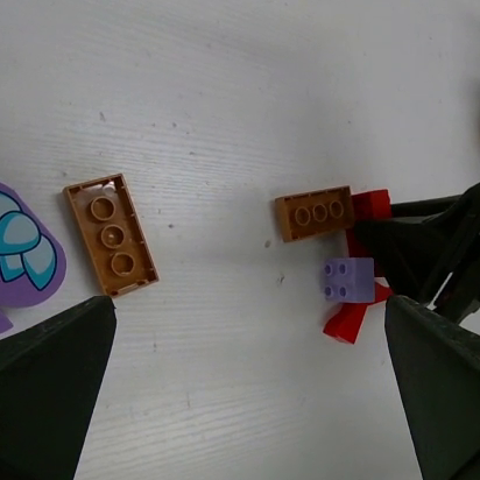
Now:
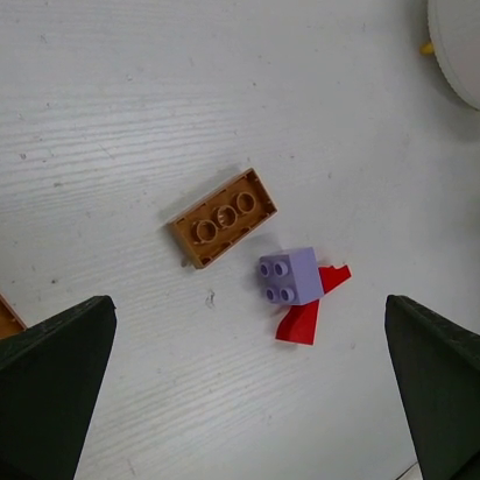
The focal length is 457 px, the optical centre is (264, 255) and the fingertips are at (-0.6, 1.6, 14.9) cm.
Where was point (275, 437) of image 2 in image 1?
[305, 417]
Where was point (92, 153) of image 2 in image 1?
[223, 137]
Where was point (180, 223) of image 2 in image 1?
[286, 200]
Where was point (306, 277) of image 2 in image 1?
[363, 281]
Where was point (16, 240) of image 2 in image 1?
[154, 186]
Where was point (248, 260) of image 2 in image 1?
[319, 257]
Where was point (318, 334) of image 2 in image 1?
[359, 336]
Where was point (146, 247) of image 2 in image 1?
[249, 217]
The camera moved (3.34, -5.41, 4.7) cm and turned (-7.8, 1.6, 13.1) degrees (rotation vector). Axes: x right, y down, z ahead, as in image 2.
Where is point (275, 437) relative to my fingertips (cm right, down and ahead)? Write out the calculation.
In image 1: (305, 417)
Lens distortion: small
Without the rotation = (305, 417) rotated by (7.8, -1.6, -13.1) degrees = (318, 339)
Parallax in y = 339 - 437 = -98 px
Pixels from centre = 339 - 255 = 84 px
Depth = (focal length · move down - pixels from centre · move ahead) / parallax = (457 · (-5.41) - 84 · 4.7) / (-98) = (-2472.37 - 394.8) / (-98) = -2867.17 / (-98) = 29.3 cm
Right of the camera = (x - centre x) · depth / focal length = (275 - 264) · 29.3 / 457 = 0.7 cm
Down from the camera = (y - centre y) · depth / focal length = (437 - 255) · 29.3 / 457 = 11.7 cm
Offset = (right, down, depth) - fingertips = (0.7, 11.7, 29.3) - (-0.6, 1.6, 14.9) = (1.3, 10.1, 14.4) cm
Between the fingers? no
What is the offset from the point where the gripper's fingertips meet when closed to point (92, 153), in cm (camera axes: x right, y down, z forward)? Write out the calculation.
In image 1: (223, 137)
Lens distortion: small
Without the rotation = (223, 137) rotated by (7.8, -1.6, -13.1) degrees = (174, 82)
Parallax in x = 174 - 92 = 82 px
Pixels from centre = 174 - 264 = -90 px
Depth = (focal length · move right - pixels from centre · move ahead) / parallax = (457 · 3.34 - (-90) · 4.7) / 82 = (1526.38 - (-423)) / 82 = 1949.38 / 82 = 23.8 cm
Right of the camera = (x - centre x) · depth / focal length = (92 - 264) · 23.8 / 457 = -9.0 cm
Down from the camera = (y - centre y) · depth / focal length = (153 - 255) · 23.8 / 457 = -5.3 cm
Offset = (right, down, depth) - fingertips = (-9.0, -5.3, 23.8) - (-0.6, 1.6, 14.9) = (-8.4, -6.9, 8.9) cm
Between the fingers? no
